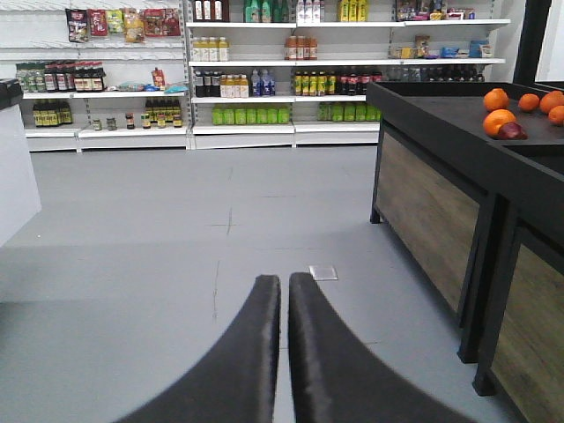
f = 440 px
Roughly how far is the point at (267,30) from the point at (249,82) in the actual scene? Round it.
roughly 50 cm
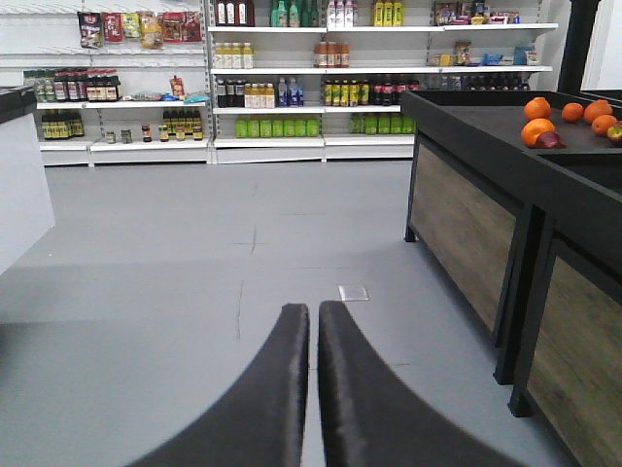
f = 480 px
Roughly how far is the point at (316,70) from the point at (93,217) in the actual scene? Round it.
roughly 205 cm
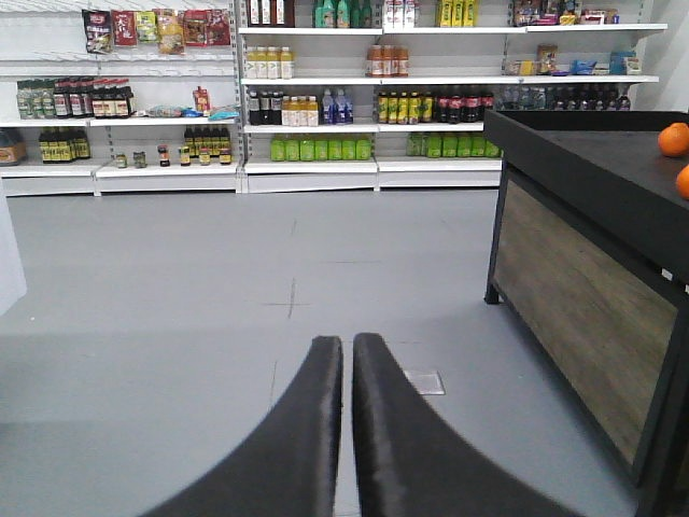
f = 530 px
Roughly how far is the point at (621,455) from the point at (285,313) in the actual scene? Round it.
roughly 123 cm
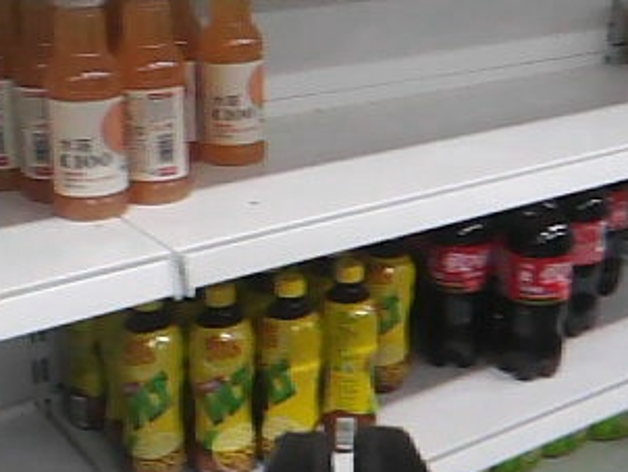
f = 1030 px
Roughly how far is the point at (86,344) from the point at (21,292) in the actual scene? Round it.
roughly 31 cm
